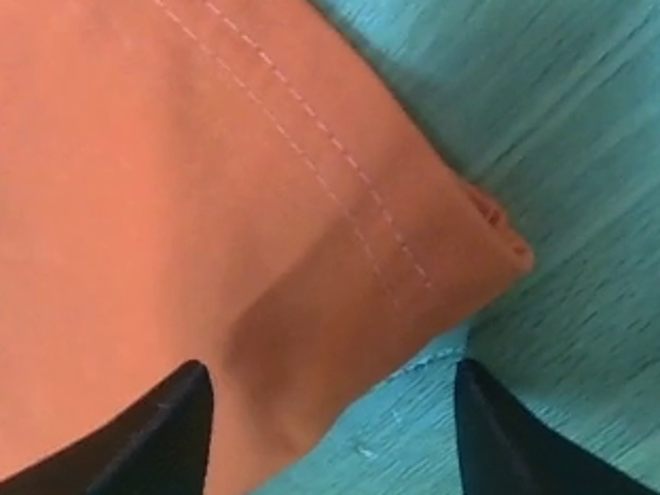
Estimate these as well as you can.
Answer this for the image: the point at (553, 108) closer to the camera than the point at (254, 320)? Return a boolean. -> True
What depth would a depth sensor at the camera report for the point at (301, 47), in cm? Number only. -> 13.4
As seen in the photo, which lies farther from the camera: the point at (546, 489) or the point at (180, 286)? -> point at (180, 286)
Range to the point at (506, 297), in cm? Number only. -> 14.1
